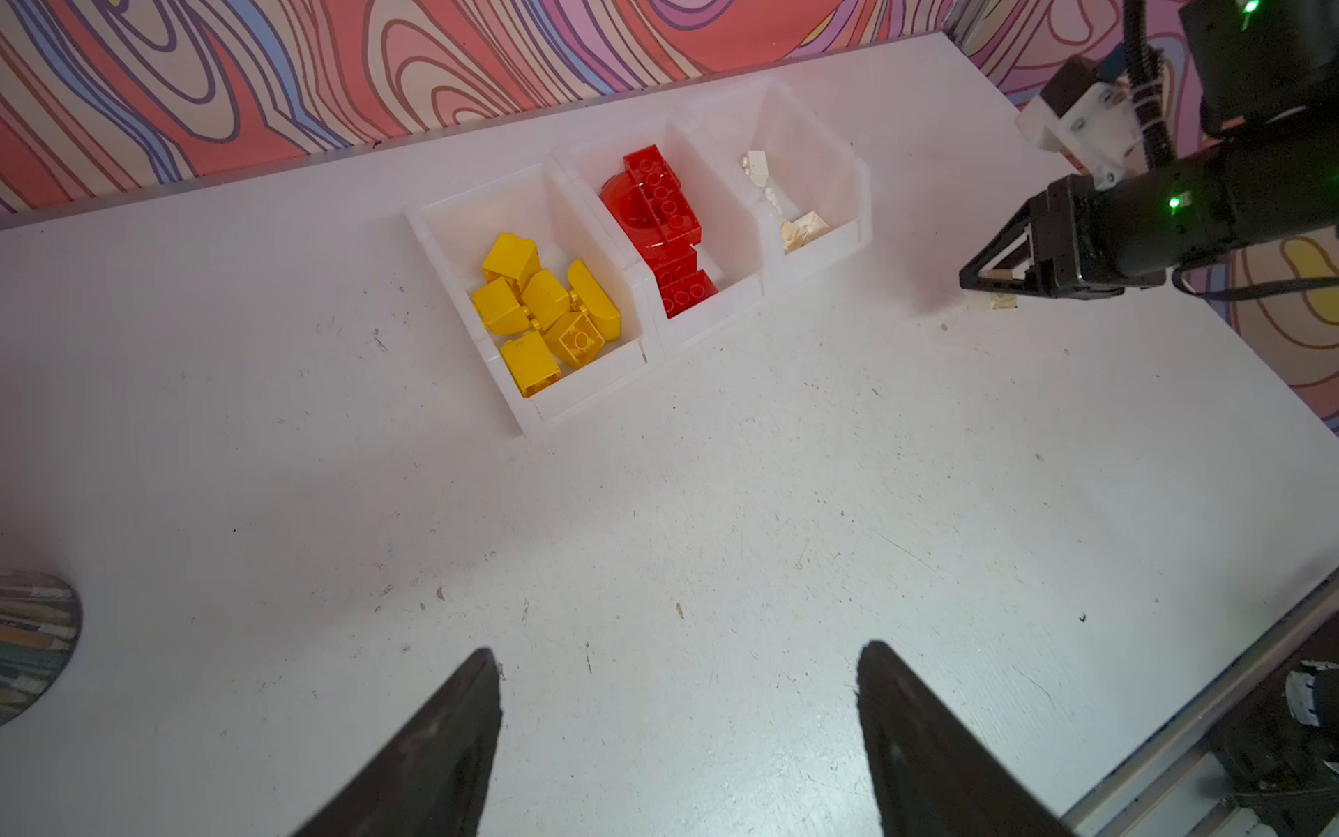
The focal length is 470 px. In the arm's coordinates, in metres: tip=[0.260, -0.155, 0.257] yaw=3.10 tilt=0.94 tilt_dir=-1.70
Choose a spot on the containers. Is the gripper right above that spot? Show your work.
Containers: pixel (580, 392)
Spot straight below the gripper: (626, 670)
Offset right in the image ≈ -0.041 m
Offset up in the image ≈ 0.172 m
Image right, in the arm's axes = (cos(yaw), sin(yaw)) = (cos(3.10), sin(3.10)) = (-0.999, 0.042)
Image up, in the arm's axes = (-sin(yaw), cos(yaw)) = (-0.042, -0.999)
Move = offset right × image right + offset up × image up = -0.041 × (-0.999, 0.042) + 0.172 × (-0.042, -0.999) = (0.034, -0.174) m
Target = tip + move = (0.260, -0.155) + (0.034, -0.174) = (0.294, -0.329) m
Length of the move = √(0.034² + (-0.174)²) = 0.177 m
Lined up (within 0.02 m)? 0.177 ≥ 0.02, so no
